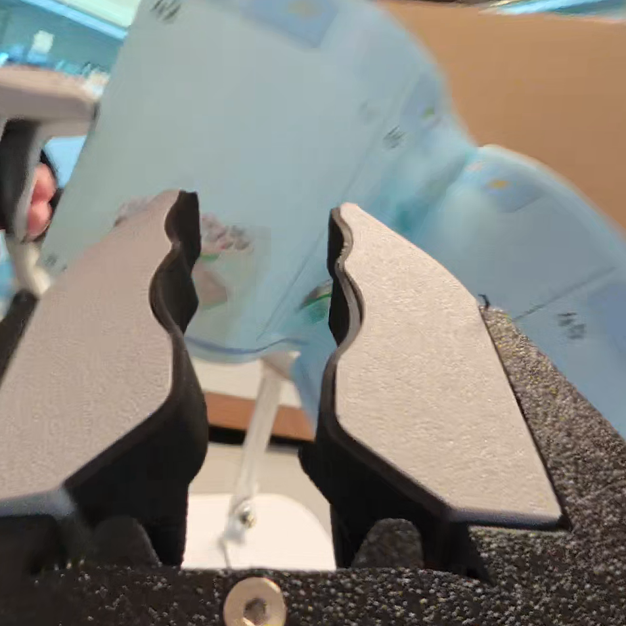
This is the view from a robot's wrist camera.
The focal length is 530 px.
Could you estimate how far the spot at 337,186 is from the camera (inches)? 6.9 in
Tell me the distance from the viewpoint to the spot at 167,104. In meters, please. 0.153 m
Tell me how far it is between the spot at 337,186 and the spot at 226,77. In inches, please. 2.0 in
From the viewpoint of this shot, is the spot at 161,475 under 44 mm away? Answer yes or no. No
